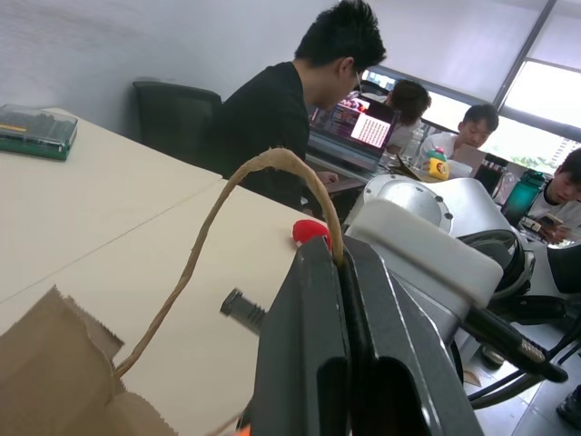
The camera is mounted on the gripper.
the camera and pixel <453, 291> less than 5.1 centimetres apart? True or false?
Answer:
False
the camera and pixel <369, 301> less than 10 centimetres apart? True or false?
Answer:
True
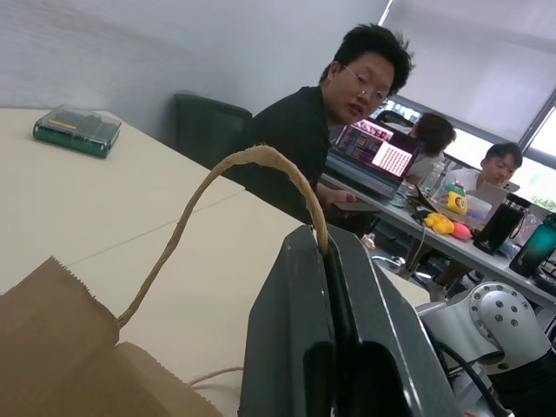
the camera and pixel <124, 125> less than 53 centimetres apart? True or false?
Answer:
False
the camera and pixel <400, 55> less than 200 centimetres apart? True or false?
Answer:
True
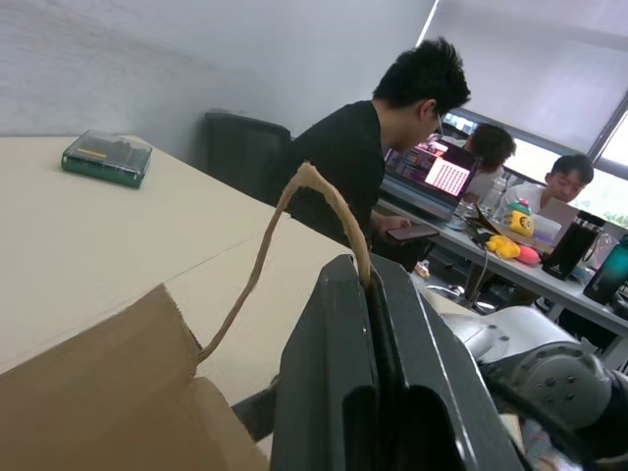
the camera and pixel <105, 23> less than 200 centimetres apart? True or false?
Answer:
True
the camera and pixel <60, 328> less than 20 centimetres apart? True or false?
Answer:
False
